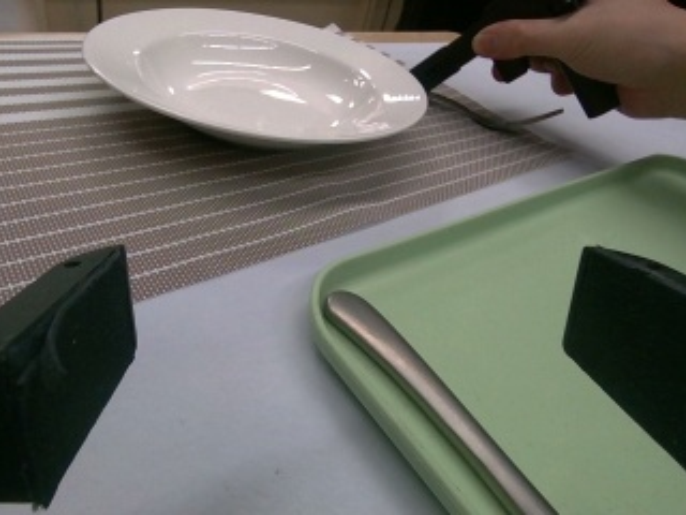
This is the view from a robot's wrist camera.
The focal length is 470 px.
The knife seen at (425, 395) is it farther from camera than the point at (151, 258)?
No

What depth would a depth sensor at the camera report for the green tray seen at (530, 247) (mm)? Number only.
255

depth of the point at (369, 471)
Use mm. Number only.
141

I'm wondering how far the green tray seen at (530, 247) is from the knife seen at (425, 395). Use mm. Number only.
131

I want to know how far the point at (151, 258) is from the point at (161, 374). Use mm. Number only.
57

